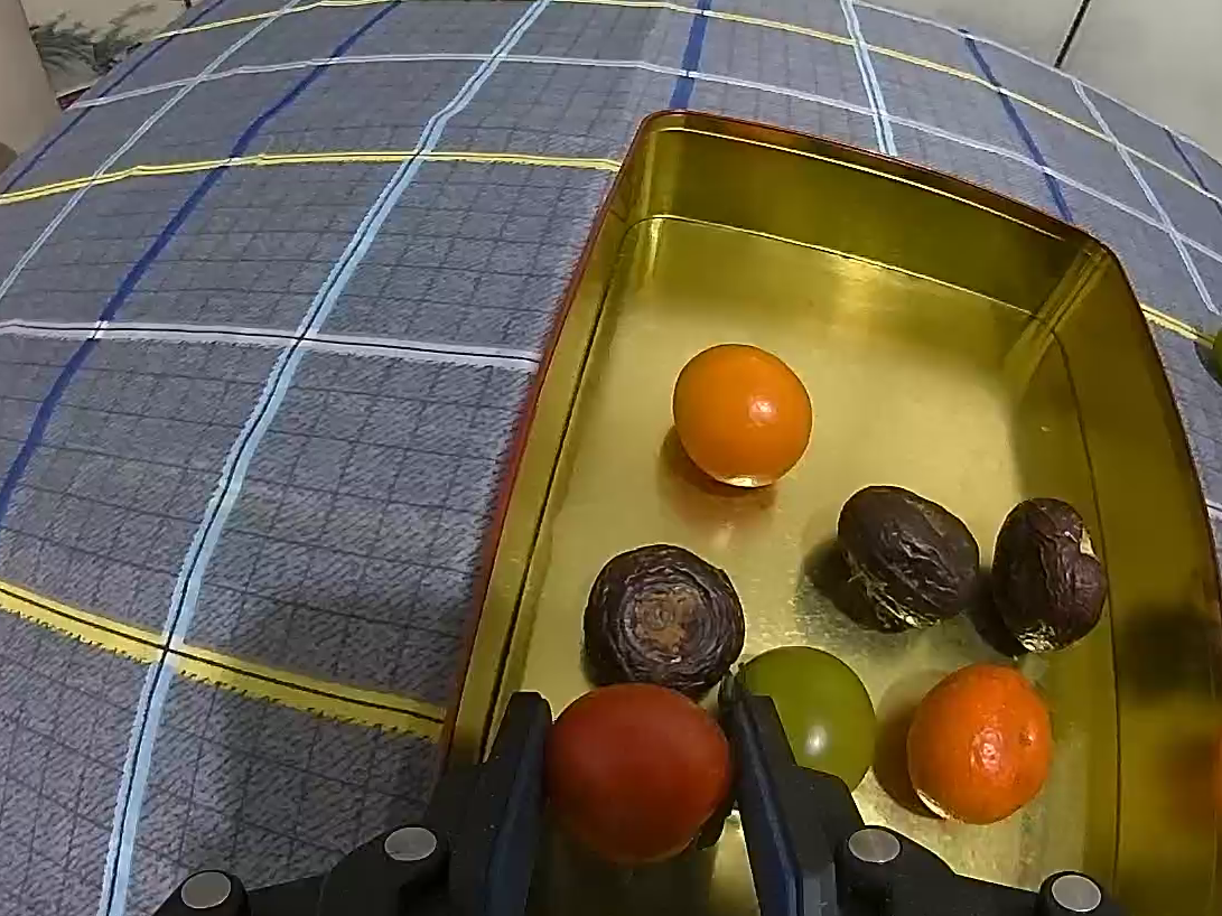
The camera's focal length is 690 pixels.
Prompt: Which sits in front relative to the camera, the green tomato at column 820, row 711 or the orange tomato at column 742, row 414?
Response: The green tomato

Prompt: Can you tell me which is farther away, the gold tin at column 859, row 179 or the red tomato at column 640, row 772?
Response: The gold tin

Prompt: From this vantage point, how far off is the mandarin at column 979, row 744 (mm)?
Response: 131 mm

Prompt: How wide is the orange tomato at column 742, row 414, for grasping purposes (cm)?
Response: 3.6 cm

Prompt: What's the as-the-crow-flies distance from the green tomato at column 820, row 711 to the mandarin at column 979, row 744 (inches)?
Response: 1.6 in

